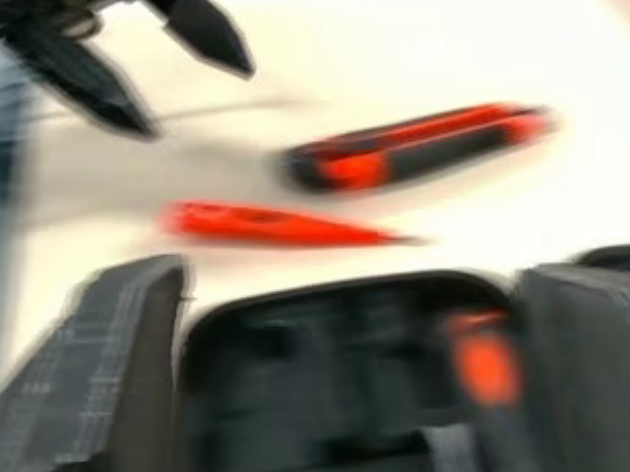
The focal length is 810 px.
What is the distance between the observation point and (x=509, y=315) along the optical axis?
1.008ft

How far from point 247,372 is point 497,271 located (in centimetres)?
12.4

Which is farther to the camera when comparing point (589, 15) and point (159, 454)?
point (589, 15)

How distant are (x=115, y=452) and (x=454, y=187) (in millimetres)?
353

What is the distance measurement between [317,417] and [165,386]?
0.665ft

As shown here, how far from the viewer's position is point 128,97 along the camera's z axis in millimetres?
387

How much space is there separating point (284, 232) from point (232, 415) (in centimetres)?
10.7

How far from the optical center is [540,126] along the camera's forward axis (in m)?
0.444

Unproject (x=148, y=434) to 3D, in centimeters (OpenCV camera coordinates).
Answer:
(-1.5, 1.8, 7.4)

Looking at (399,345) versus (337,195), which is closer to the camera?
(399,345)

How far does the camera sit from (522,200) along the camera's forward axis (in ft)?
1.312

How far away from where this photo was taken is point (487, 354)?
0.291 meters

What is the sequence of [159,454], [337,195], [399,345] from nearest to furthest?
[159,454], [399,345], [337,195]

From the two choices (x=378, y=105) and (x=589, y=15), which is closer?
(x=378, y=105)

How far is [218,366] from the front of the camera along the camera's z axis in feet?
1.006

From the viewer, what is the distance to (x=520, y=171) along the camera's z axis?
0.419 meters

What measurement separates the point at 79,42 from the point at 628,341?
0.354 meters

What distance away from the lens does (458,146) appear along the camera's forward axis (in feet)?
1.384

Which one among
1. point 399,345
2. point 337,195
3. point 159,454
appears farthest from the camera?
point 337,195

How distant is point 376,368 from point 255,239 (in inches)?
4.20

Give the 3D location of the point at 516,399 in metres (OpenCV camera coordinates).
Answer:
(0.068, 0.055, 0.275)

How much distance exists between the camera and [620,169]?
0.417 metres

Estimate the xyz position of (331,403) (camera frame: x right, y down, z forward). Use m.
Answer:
(0.006, 0.058, 0.283)
